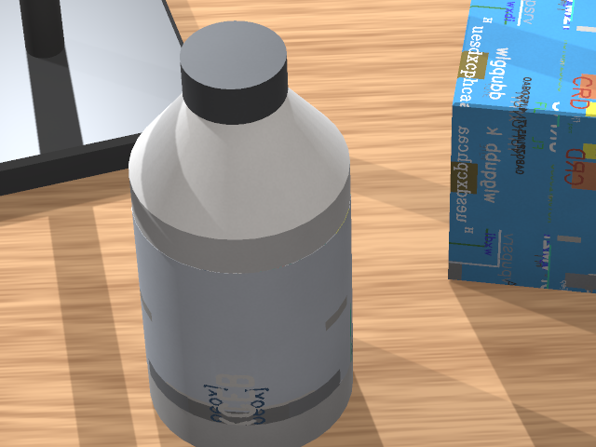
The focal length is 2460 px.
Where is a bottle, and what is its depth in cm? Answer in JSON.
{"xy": [244, 250], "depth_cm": 69.5}
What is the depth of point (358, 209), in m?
0.835
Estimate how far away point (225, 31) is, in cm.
69.4
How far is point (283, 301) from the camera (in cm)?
71.2
